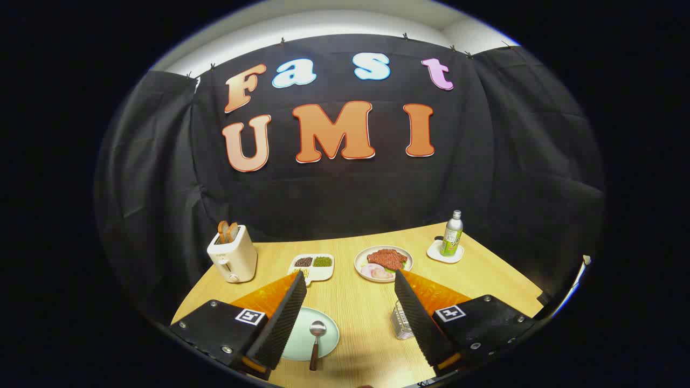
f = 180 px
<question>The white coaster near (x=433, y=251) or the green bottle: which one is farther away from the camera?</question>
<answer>The white coaster.</answer>
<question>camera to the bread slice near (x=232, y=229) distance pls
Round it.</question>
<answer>About 0.51 m.</answer>
